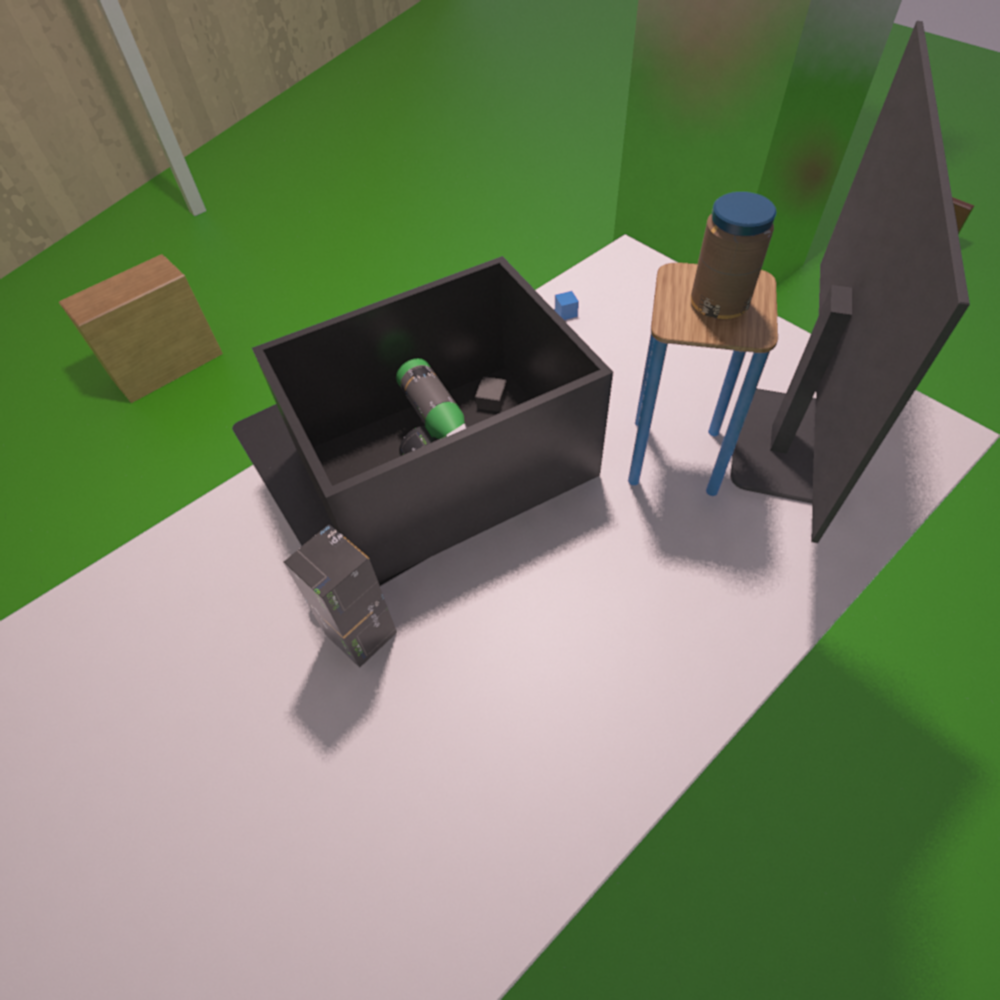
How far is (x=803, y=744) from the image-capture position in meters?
1.663

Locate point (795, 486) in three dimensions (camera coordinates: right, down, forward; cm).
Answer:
(44.7, -2.0, 102.1)

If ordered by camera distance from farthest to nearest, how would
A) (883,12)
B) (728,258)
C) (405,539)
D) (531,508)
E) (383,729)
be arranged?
(883,12) → (531,508) → (405,539) → (383,729) → (728,258)

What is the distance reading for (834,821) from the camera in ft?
5.118

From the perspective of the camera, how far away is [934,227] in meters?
0.619

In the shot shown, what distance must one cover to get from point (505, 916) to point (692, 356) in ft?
3.022

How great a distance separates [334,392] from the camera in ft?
3.459

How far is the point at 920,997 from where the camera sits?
136.5cm

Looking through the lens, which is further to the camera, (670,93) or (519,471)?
(670,93)

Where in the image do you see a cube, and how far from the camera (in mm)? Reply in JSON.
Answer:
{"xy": [566, 305], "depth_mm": 1257}

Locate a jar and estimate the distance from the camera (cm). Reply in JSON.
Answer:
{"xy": [732, 254], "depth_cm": 74.2}

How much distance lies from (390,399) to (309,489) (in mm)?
200

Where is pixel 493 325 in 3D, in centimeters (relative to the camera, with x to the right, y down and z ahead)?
(-1.1, -28.9, 112.0)

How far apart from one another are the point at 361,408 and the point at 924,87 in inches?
33.12

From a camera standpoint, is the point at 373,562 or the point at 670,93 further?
the point at 670,93

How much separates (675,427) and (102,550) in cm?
182.4

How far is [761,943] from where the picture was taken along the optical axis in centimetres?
142.9

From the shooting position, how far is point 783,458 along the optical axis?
105.4 centimetres

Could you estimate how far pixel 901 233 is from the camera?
0.715 m
